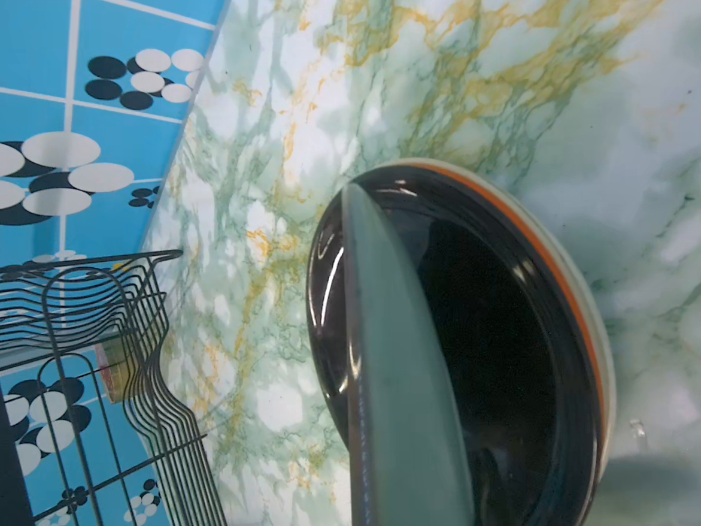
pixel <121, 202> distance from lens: 56 centimeters
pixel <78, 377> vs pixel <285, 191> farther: Pixel <78, 377>
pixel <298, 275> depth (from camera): 29 centimeters
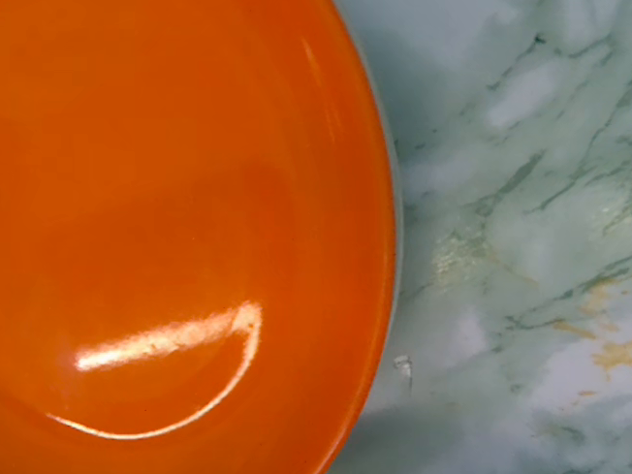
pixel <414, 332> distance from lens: 16 centimeters
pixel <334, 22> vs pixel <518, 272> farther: Pixel <518, 272>
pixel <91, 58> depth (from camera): 16 centimeters
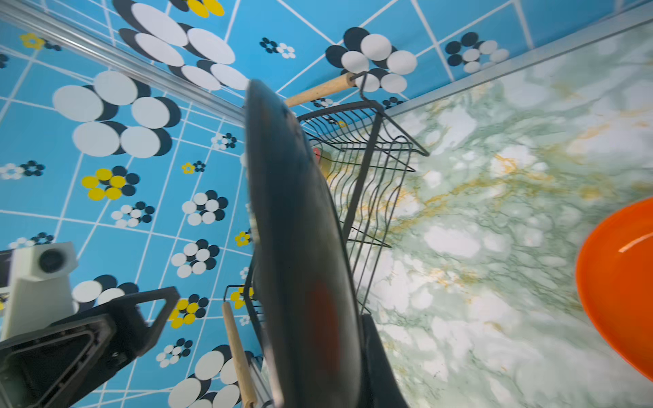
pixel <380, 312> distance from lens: 42 centimeters
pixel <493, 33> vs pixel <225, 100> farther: Pixel <225, 100>
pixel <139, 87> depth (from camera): 60 centimeters
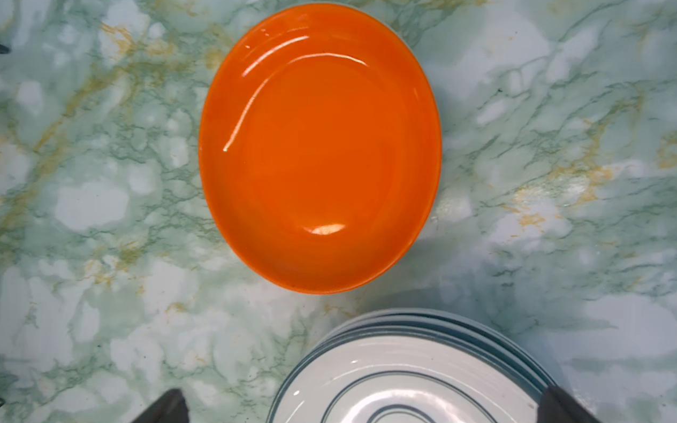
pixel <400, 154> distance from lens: 20 centimeters
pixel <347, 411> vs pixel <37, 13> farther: Pixel <37, 13>
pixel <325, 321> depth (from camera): 24 centimeters
